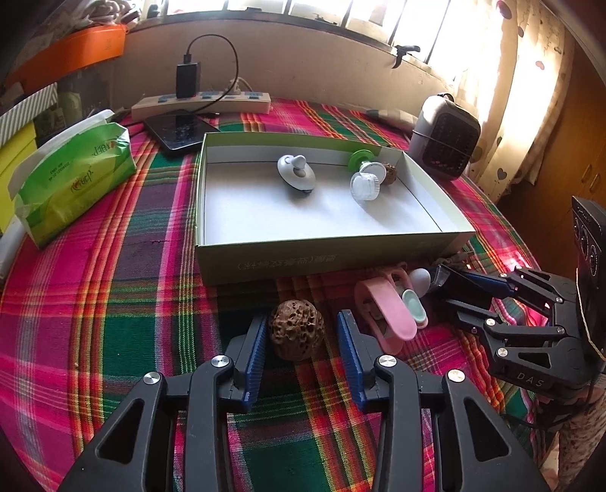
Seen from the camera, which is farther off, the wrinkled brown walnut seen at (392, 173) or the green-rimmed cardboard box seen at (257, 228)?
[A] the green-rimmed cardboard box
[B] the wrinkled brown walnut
[B] the wrinkled brown walnut
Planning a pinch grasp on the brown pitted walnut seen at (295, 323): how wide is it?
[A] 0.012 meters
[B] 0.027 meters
[B] 0.027 meters
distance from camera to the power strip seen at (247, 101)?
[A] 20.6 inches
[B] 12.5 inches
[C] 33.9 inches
[B] 12.5 inches
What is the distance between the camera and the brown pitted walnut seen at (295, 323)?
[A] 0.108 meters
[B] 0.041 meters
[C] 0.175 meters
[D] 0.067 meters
[A] 0.108 meters
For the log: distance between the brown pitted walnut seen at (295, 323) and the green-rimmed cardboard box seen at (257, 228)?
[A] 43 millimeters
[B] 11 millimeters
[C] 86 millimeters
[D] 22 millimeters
[C] 86 millimeters
